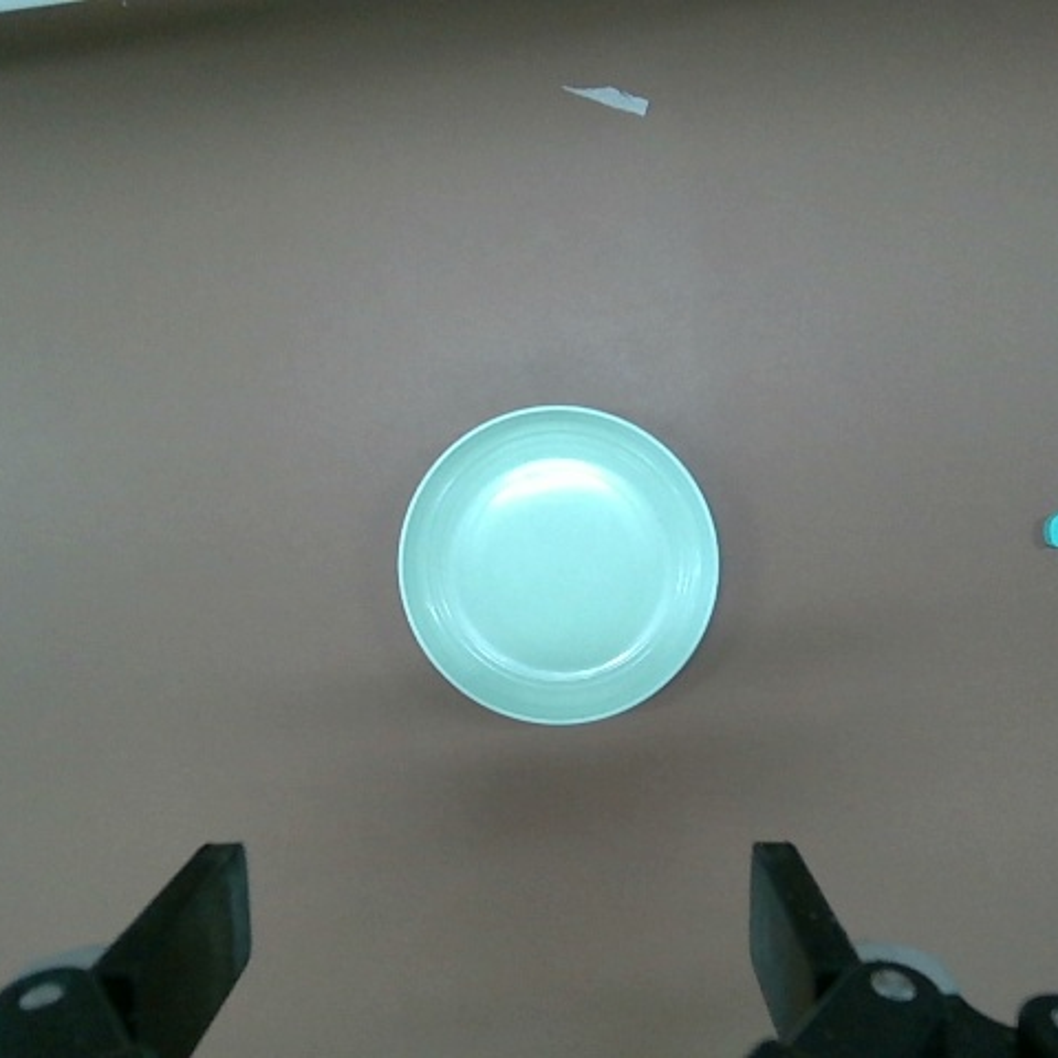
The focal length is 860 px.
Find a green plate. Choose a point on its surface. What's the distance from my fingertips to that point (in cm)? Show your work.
Where the fingertips would meet: pixel (502, 861), depth ≈ 16.4 cm
Green plate: pixel (560, 552), depth ≈ 54.4 cm
Forward = object depth - fingertip depth = 54.4 - 16.4 = 38.0 cm
Right of the fingertips ≈ 1.4 cm
Down from the fingertips ≈ -5.4 cm
Total distance = sqrt(forward^2 + right^2 + down^2) = sqrt(38.0^2 + 1.4^2 + (-5.4)^2) = 38.4 cm
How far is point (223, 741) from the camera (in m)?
0.569
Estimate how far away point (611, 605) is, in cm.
54.4
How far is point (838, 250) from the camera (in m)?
0.536
